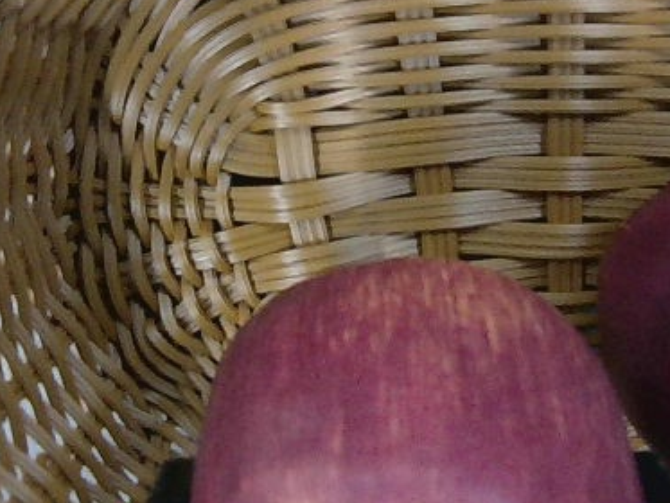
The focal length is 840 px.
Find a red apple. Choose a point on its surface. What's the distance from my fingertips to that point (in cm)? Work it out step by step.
Where the fingertips would meet: pixel (404, 489), depth ≈ 16.0 cm
Red apple: pixel (414, 457), depth ≈ 12.4 cm
Ahead = object depth - fingertip depth = 12.4 - 16.0 = -3.6 cm
Right of the fingertips ≈ -0.1 cm
Down from the fingertips ≈ -1.8 cm
Distance = √(ahead² + right² + down²) = √((-3.6)² + (-0.1)² + (-1.8)²) = 4.0 cm
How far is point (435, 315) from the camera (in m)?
0.137
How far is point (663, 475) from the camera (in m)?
0.139
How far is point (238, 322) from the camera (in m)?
0.203
